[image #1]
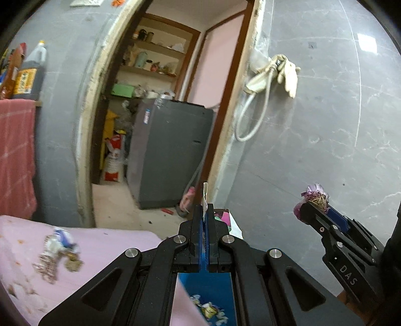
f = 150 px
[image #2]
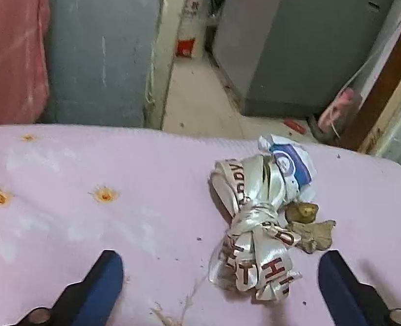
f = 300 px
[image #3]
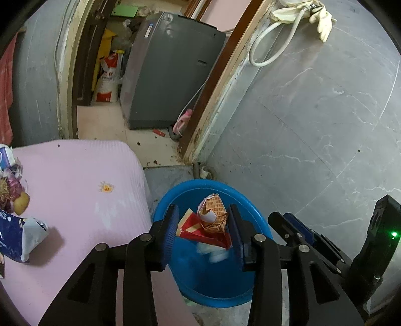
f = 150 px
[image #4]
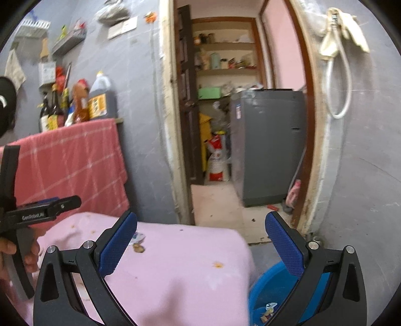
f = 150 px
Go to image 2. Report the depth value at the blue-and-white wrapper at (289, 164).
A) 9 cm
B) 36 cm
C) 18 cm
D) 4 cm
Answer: C)
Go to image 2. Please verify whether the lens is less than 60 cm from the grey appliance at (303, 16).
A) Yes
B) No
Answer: B)
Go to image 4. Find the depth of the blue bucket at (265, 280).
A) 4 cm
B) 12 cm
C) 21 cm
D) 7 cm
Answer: C)
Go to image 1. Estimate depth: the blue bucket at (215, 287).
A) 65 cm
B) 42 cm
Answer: B)
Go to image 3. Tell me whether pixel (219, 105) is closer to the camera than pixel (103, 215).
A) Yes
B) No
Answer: B)
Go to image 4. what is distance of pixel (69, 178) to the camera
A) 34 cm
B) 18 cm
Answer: A)
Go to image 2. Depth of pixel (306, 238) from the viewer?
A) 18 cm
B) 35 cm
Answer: A)
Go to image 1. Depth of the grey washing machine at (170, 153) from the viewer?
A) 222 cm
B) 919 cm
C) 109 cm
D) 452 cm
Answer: C)
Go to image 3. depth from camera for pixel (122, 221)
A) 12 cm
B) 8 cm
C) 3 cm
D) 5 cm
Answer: A)
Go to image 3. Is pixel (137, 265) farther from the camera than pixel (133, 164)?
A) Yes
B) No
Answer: B)
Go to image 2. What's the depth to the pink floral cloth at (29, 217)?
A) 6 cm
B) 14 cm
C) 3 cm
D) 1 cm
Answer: B)
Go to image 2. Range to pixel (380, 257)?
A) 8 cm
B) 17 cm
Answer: B)
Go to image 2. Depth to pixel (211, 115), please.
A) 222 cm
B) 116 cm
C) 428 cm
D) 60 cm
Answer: B)
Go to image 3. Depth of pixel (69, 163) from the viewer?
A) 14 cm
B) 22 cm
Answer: A)
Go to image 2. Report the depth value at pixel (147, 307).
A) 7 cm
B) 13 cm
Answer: B)
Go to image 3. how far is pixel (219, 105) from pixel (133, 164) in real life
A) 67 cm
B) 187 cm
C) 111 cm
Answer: A)
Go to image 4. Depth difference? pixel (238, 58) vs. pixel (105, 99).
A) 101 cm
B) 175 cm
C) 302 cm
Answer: A)
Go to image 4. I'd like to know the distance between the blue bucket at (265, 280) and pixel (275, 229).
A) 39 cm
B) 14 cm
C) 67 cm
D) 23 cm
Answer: D)
